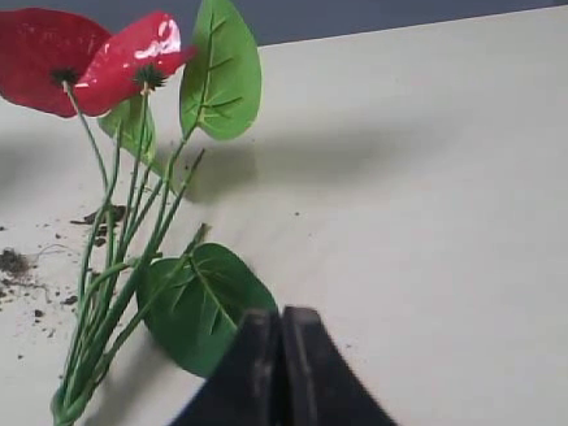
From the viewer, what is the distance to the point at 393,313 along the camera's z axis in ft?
1.179

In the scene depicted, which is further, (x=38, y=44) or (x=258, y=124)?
(x=258, y=124)

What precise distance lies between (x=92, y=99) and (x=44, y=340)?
0.567ft

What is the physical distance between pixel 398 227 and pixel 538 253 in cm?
8.5

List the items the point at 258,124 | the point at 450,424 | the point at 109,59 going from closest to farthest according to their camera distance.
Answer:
the point at 450,424, the point at 109,59, the point at 258,124

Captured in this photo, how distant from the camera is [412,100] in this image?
1.790 ft

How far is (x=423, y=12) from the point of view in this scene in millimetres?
810

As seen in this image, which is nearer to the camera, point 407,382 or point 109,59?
point 407,382

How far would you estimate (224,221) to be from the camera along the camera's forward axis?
0.441m

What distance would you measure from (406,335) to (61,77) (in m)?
0.298

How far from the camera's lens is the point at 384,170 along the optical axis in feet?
1.535

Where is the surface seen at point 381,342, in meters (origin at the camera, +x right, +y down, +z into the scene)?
(0.052, 0.069, 0.345)

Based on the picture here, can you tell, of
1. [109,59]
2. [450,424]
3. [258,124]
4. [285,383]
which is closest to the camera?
[285,383]

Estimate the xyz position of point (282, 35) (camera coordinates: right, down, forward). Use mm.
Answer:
(-2, -227, 811)

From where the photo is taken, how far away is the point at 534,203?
1.384 feet

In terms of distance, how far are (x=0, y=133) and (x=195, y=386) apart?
14.04 inches

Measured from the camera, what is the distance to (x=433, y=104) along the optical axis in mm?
536

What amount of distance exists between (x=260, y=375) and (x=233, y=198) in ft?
1.224

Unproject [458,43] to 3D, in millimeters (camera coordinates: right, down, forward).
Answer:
(171, -167, 624)

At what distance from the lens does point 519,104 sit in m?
0.522

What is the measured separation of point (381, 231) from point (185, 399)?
16.4 cm

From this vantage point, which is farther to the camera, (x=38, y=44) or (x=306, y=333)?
(x=38, y=44)

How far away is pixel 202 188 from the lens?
0.474 meters
